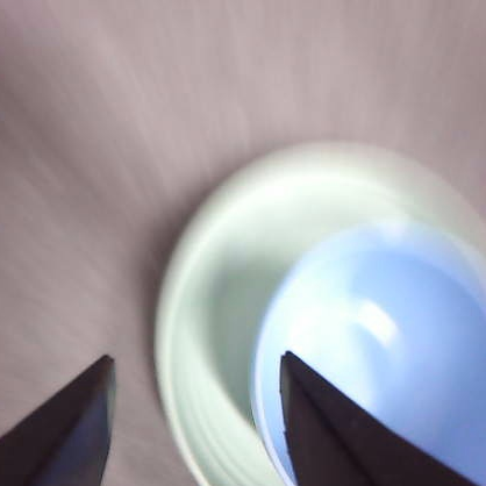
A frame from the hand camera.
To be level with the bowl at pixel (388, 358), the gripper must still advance fourteen centimetres.
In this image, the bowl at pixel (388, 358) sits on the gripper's right.
